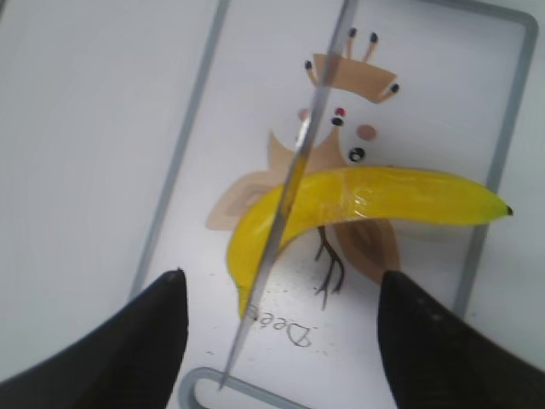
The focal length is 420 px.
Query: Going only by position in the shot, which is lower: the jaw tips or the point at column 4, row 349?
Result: the point at column 4, row 349
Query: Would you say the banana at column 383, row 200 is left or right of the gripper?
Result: right
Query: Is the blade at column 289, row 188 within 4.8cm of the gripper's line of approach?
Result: yes
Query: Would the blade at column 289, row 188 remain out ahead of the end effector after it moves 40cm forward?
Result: no
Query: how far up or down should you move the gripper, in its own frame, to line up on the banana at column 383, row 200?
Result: down: 2.3cm
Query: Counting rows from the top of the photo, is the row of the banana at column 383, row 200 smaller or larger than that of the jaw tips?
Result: smaller
